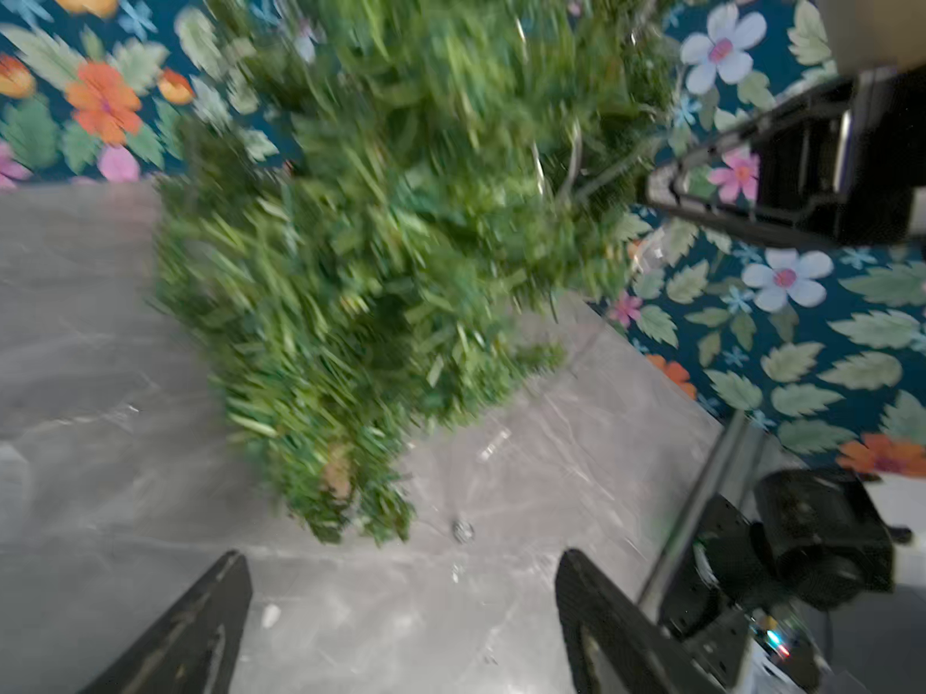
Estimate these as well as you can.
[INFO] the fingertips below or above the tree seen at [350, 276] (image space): below
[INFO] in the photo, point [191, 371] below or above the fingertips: above
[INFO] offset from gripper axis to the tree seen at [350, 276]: left 2 centimeters; up 5 centimeters
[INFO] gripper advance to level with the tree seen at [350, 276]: 7 centimeters
